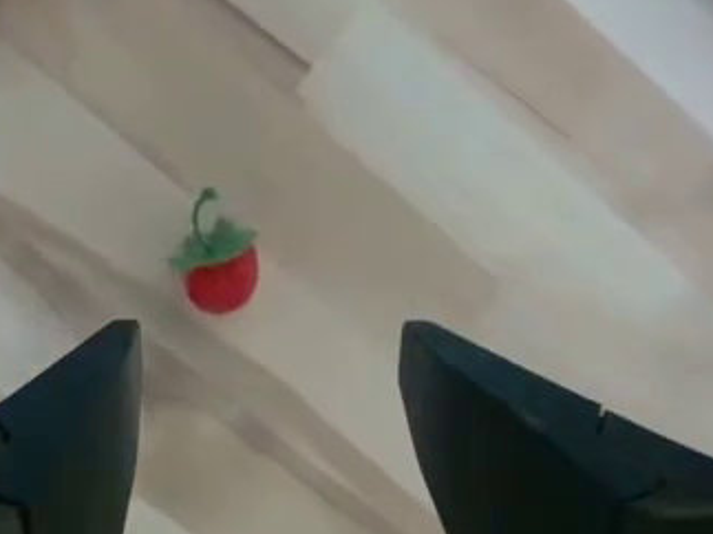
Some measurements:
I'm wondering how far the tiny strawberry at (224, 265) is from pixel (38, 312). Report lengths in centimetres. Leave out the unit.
6.2
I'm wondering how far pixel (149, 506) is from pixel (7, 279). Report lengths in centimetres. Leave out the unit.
8.9
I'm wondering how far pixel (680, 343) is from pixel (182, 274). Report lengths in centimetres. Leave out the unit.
17.9
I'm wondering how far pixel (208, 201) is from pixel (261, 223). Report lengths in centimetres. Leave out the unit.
1.9
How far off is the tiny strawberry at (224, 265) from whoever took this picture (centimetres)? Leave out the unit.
22.3
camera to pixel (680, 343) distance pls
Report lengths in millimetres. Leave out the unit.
282
